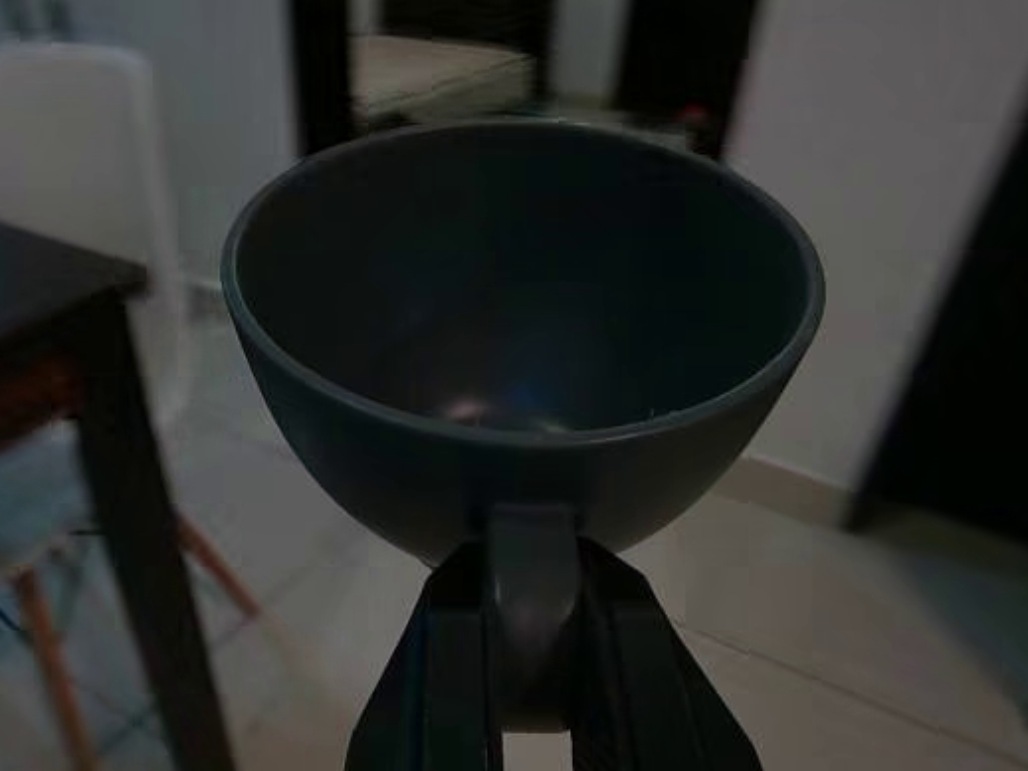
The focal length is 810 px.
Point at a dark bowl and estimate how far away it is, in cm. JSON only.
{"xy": [492, 314], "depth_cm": 17.4}
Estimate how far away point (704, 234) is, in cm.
14.0
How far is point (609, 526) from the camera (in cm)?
10.6
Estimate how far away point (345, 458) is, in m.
0.10
